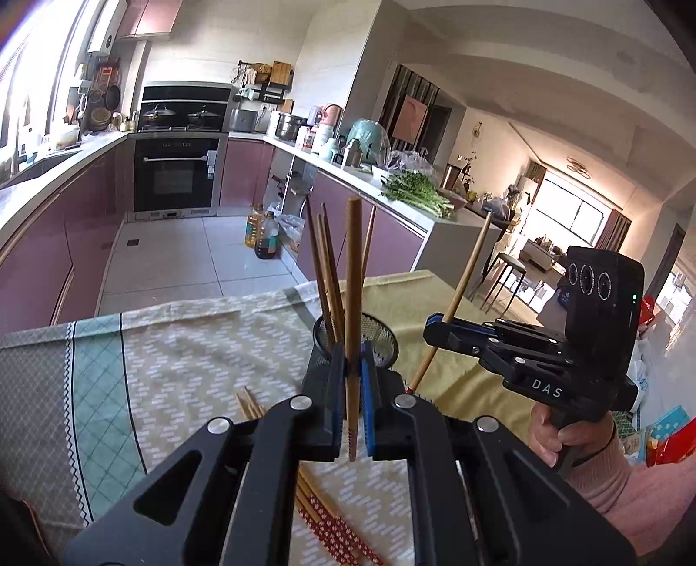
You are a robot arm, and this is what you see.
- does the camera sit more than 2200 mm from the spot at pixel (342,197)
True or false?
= false
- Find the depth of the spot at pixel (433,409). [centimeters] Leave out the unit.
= 7.4
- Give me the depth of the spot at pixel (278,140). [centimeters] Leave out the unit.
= 177.4
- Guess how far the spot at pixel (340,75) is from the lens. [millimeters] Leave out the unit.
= 1586
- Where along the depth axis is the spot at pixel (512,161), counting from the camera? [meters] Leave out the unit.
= 5.180
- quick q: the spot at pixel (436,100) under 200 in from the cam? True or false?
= true
